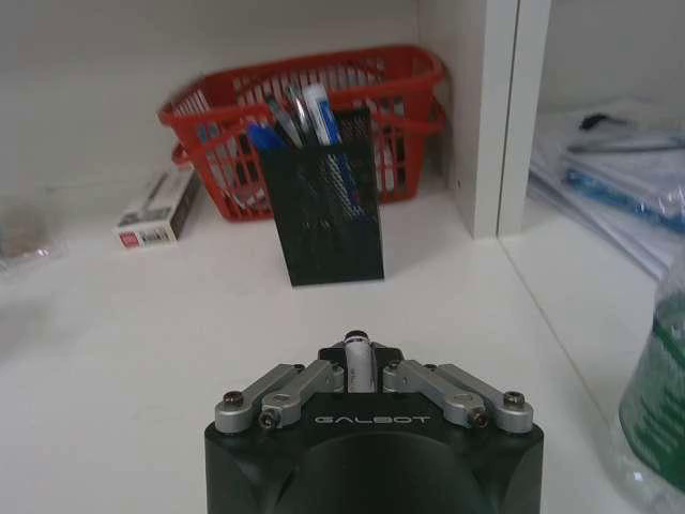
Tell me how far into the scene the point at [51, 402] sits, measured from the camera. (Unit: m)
0.260
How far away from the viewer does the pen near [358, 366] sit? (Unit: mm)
189
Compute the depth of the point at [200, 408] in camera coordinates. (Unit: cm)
24.1
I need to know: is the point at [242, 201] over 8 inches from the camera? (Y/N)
Y
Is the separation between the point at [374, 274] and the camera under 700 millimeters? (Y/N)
Y
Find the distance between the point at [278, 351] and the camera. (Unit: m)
0.268
